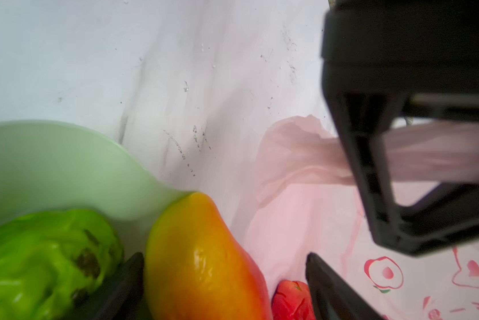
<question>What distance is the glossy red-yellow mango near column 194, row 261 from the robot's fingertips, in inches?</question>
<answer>1.3in</answer>
